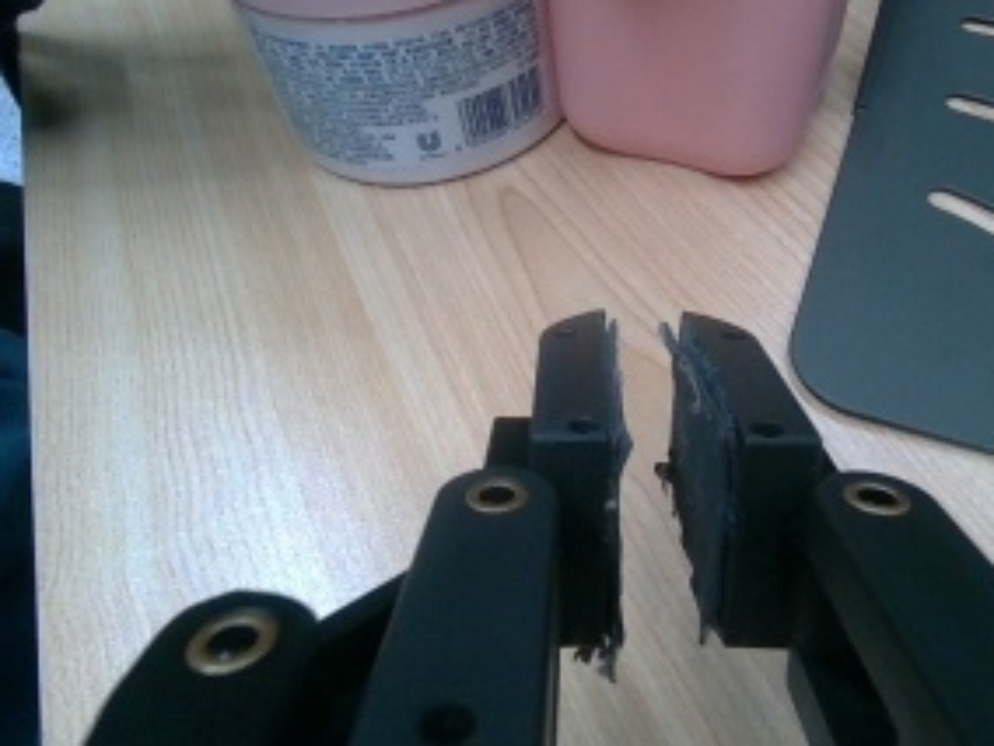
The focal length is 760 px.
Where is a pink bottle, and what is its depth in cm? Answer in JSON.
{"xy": [698, 8], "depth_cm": 16.9}
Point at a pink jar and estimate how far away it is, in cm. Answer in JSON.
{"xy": [393, 12], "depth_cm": 17.1}
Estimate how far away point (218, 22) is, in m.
0.279
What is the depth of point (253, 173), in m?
0.221
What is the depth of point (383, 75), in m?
0.183
